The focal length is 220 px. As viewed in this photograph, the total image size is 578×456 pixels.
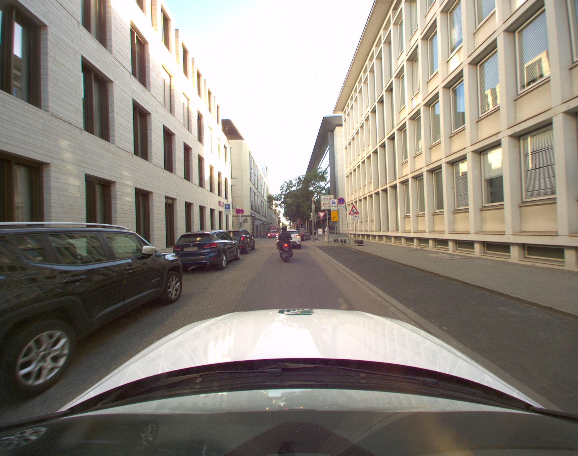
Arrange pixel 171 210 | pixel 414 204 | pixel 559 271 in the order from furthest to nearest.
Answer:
pixel 171 210 > pixel 414 204 > pixel 559 271

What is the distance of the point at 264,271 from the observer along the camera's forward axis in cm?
772

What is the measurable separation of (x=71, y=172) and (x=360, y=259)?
36.3ft

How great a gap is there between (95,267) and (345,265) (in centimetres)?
755

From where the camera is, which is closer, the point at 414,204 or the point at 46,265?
the point at 46,265

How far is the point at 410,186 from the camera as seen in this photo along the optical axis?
12.0 m

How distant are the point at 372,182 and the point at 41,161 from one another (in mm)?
17529

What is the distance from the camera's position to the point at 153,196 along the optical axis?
11278 millimetres

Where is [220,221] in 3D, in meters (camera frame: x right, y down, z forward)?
(-7.78, -0.51, 23.14)

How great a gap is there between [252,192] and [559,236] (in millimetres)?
41158

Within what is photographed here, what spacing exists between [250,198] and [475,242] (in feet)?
122

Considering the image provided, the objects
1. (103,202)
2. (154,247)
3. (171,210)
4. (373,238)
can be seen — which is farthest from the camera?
(373,238)

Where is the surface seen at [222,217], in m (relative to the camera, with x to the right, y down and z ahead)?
(-7.61, -0.94, 23.27)

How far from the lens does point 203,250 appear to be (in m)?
7.94

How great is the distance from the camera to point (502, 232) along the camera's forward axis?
6.90 m

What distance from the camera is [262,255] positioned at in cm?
1293

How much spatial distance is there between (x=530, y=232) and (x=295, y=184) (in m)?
39.5

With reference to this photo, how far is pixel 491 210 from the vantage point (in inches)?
296

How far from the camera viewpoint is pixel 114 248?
3.28 meters

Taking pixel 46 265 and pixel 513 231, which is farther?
pixel 513 231

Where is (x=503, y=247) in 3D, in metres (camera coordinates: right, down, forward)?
(7.01, 0.69, 7.21)

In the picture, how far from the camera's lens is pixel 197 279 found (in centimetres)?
704
